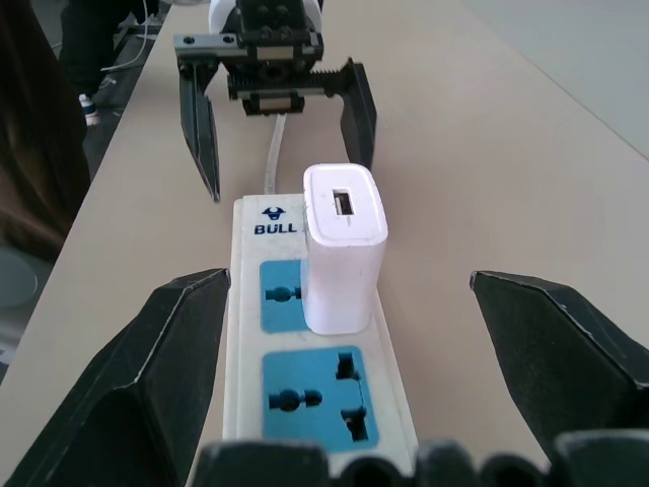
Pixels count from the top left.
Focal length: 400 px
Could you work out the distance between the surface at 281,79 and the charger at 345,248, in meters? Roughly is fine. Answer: 0.15 meters.
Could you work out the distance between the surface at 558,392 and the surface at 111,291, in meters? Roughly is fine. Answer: 0.19 meters.
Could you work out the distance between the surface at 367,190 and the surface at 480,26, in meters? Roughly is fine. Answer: 0.46 meters.
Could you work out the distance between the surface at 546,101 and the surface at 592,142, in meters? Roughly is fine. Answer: 0.07 meters.
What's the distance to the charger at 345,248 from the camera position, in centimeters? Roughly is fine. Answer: 11 centimeters.
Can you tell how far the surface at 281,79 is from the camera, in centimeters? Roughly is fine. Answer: 22 centimeters.
